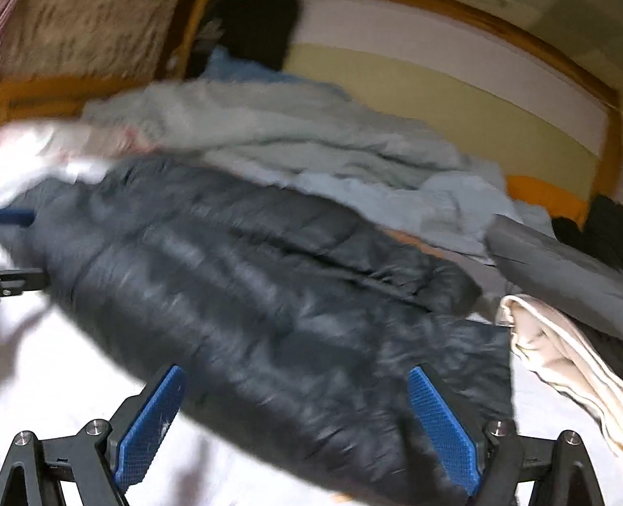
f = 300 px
Q1. Nearer to camera: pixel (422, 207), or pixel (338, 208)?
A1. pixel (338, 208)

Q2. which of pixel (288, 307) and pixel (121, 435) does the camera see from farther away
A2. pixel (288, 307)

Q3. Relative to the camera, is pixel (41, 267) nearer than pixel (53, 378)? (Y/N)
A3. N

